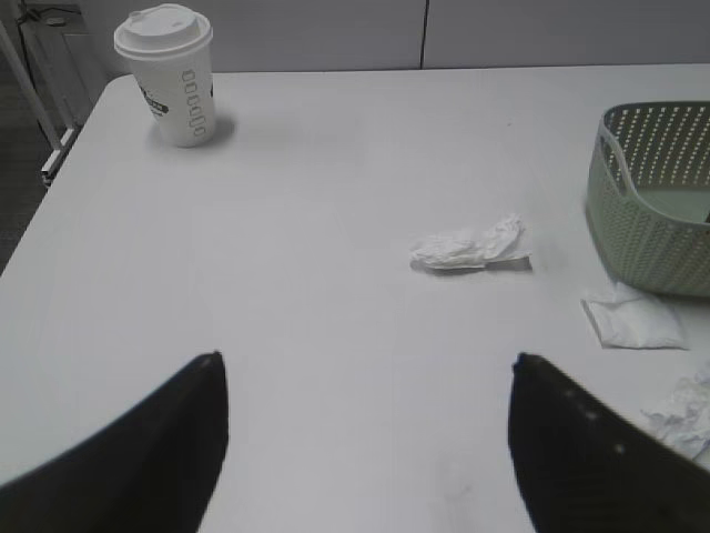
The estimated depth of the white lidded paper cup at pixel 169,72 from the camera is 0.50 m.
Subtracting the depth of the spot at pixel 246,454 from that of the spot at pixel 330,80 gives 0.33 m.
Going straight from the white lidded paper cup at pixel 169,72 to the spot at pixel 330,80 covers 0.23 m.
The spot at pixel 527,440 appears at a camera distance of 0.11 m.
From where the picture was taken, the spot at pixel 87,398 is about 0.37 m away.
The distance between the lens and the spot at pixel 477,118 is 0.62 m.
Of the spot at pixel 630,84 and the spot at pixel 365,312, the camera is closer to the spot at pixel 365,312.
The estimated distance from the spot at pixel 365,312 to the spot at pixel 527,440 is 0.32 m.
